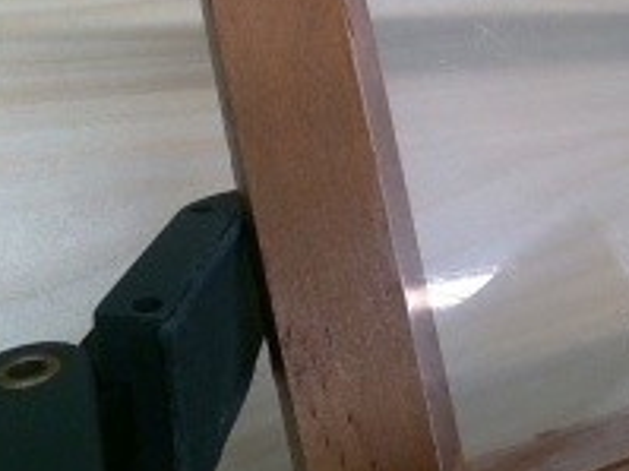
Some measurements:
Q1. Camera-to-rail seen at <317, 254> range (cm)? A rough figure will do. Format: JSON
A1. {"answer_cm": 8}

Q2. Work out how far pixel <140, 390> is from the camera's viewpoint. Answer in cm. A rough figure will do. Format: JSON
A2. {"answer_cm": 7}

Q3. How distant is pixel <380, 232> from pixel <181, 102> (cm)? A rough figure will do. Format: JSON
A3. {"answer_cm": 10}

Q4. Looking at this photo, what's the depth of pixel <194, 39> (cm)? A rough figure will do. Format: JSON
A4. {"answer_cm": 18}

